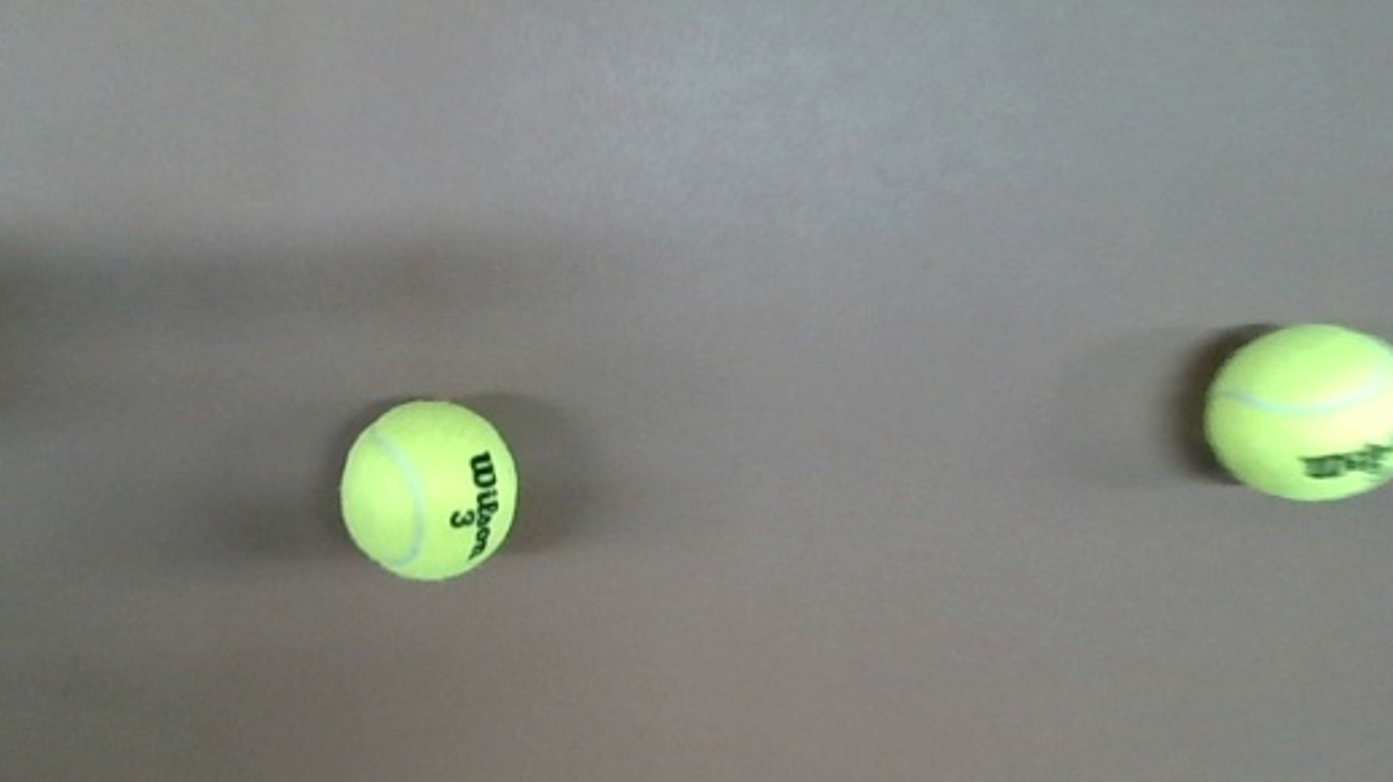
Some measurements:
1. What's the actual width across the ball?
roughly 6.7 centimeters
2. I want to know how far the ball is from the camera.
roughly 37.2 centimeters
